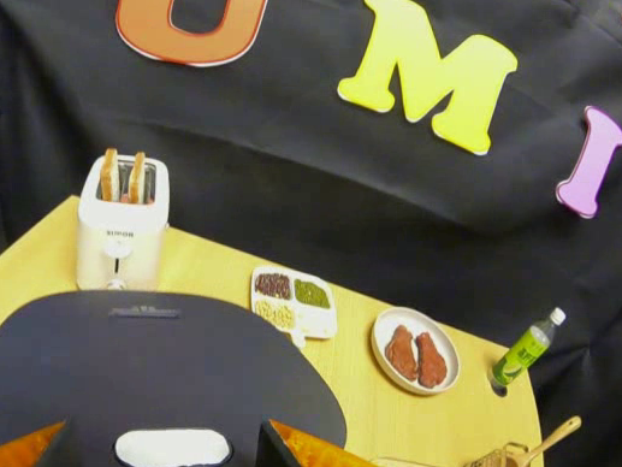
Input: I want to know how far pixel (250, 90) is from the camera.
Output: around 66.4 centimetres
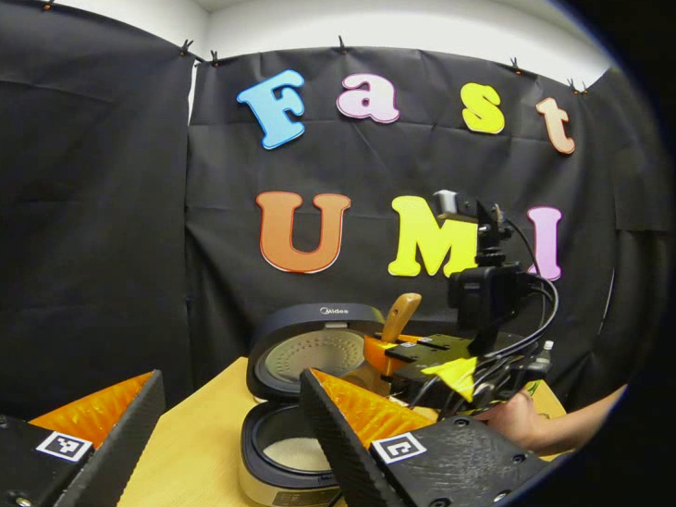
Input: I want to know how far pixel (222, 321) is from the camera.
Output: around 98.1 centimetres
